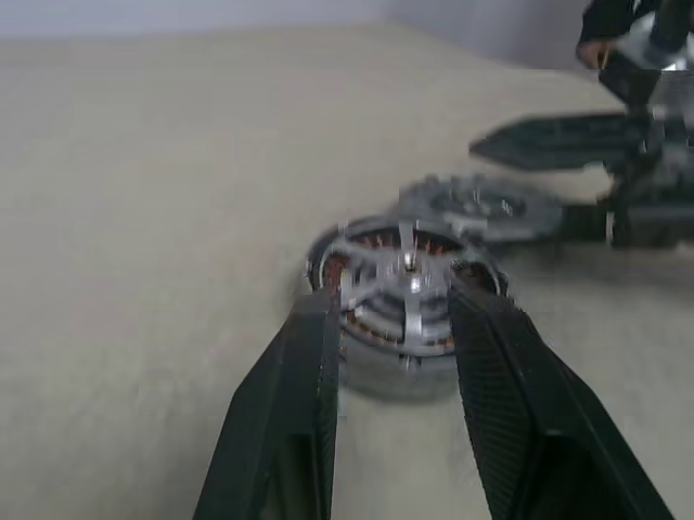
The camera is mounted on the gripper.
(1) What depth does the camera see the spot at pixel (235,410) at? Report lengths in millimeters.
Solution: Approx. 66 mm.
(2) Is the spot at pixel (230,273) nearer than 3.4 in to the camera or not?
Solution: No.
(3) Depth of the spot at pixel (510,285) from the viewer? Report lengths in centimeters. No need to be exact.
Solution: Approx. 22 cm.
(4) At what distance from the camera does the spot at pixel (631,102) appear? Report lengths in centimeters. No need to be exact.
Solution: Approx. 18 cm.
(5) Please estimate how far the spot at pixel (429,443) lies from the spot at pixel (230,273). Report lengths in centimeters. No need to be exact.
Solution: Approx. 12 cm.
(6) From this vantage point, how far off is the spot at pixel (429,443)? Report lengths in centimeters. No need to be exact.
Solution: Approx. 15 cm.
